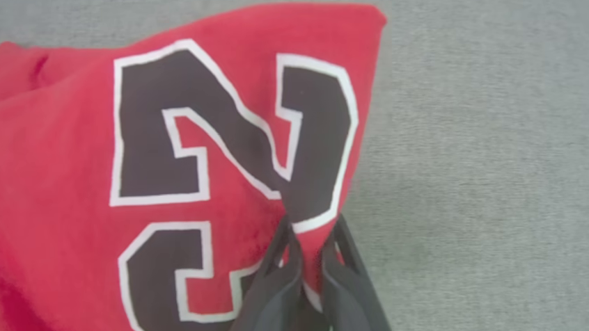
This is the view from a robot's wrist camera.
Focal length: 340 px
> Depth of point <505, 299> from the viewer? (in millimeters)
~199 mm
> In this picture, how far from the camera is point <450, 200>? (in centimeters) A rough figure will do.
~21 cm
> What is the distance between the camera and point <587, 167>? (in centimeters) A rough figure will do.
~22 cm
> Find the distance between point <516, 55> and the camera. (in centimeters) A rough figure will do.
~24 cm
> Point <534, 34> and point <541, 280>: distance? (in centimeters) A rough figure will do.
~17 cm
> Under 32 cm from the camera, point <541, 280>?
Yep
